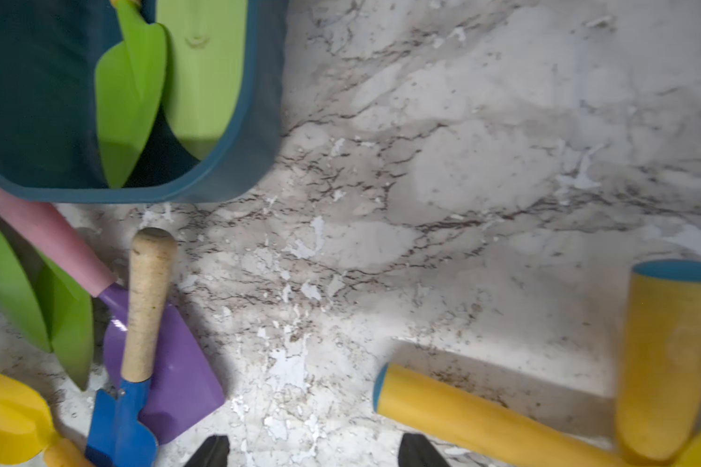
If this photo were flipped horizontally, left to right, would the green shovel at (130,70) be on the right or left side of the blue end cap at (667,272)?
right
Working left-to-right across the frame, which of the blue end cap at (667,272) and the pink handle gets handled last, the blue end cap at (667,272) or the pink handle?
the blue end cap
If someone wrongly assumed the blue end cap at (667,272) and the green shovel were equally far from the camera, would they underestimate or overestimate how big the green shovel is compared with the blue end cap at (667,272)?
underestimate
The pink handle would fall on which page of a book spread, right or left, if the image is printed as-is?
left
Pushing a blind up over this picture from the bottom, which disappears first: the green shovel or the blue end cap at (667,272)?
the blue end cap
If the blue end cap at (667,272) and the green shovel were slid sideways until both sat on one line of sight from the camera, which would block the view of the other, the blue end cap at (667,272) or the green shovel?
the blue end cap
